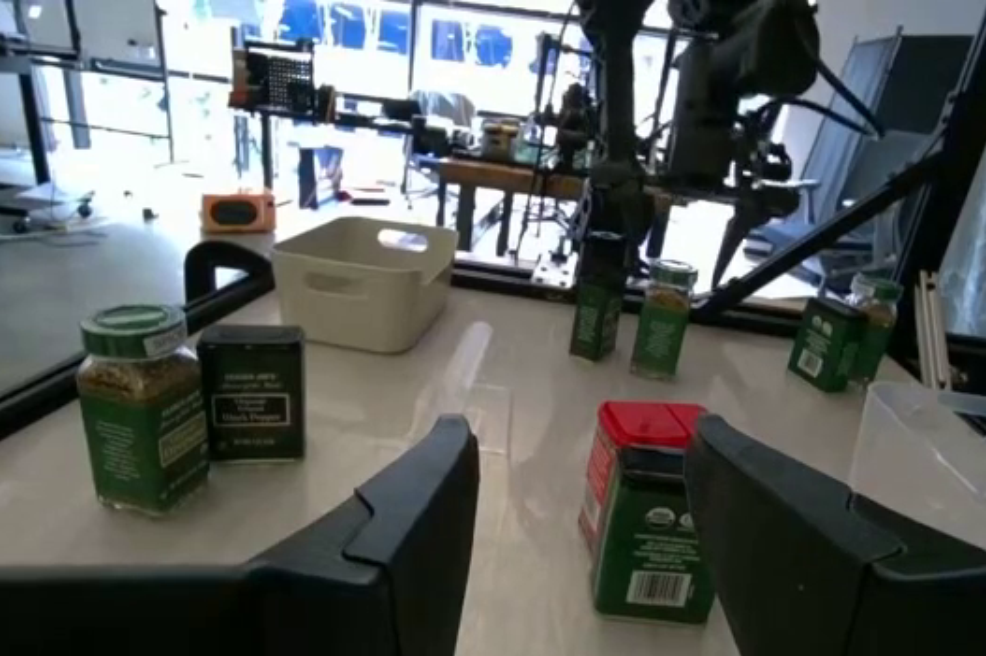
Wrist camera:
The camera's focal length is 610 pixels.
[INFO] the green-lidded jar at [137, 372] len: 12.4 centimeters
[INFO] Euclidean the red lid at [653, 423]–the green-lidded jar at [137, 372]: 28.4 centimeters
